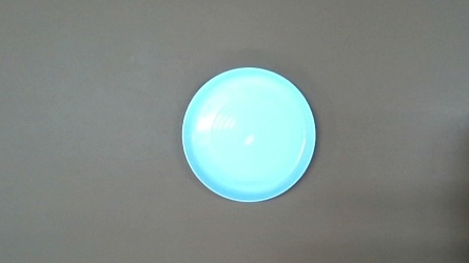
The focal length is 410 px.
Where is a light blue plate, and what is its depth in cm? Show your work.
Position in the image: (250, 135)
Edges: (249, 67), (249, 201)
Apparent size = 201 − 67 = 134 px
Real size ≈ 18.6 cm
Depth = focal length × real size / apparent size = 410 × 18.6 / 134 = 56.9 cm
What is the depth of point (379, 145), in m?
0.585
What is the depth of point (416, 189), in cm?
59.1
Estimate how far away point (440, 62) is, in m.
0.574
